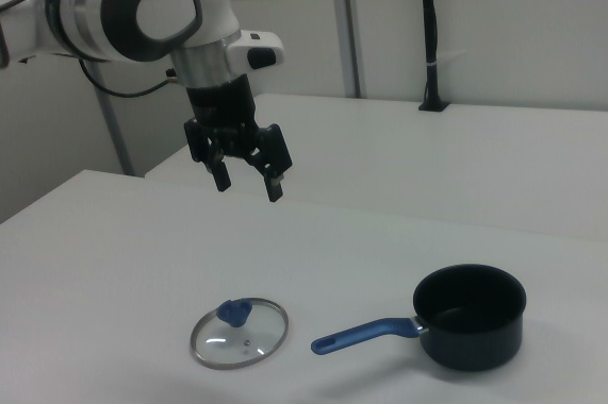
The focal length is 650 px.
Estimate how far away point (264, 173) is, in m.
0.814
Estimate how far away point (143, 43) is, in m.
0.638
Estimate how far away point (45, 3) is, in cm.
66.9
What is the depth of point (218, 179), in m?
0.879
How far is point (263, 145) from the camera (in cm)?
78.5
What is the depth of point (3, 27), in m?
0.642
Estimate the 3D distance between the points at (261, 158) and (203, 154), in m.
0.106
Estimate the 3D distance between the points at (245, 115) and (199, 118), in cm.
5.6
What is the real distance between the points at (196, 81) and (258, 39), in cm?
8.7
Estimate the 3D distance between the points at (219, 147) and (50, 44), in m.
0.227
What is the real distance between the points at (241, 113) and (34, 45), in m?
0.230
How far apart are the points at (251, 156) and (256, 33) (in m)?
0.148
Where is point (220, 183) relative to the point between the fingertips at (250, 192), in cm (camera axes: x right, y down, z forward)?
-4.2, -1.4, 1.1
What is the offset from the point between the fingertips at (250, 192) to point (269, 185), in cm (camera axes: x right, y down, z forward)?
3.1, -0.6, -4.7
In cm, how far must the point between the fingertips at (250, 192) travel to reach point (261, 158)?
7.5
